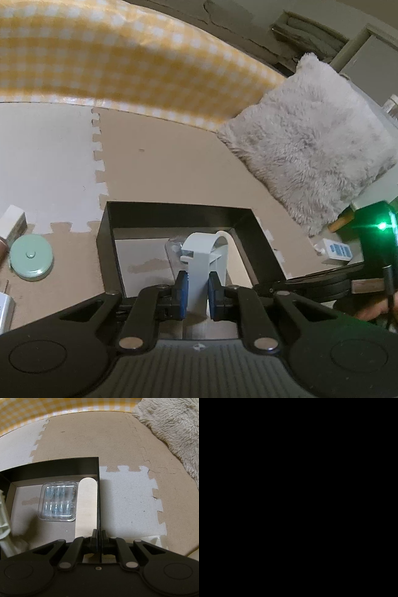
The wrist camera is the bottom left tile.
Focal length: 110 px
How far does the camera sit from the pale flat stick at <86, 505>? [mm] 185 millimetres
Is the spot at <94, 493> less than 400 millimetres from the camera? yes
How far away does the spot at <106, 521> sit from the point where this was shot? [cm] 19.3 centimetres
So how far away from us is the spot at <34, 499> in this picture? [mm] 205 millimetres
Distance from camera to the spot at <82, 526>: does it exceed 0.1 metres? yes
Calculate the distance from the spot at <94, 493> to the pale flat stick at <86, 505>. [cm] 2.4 centimetres
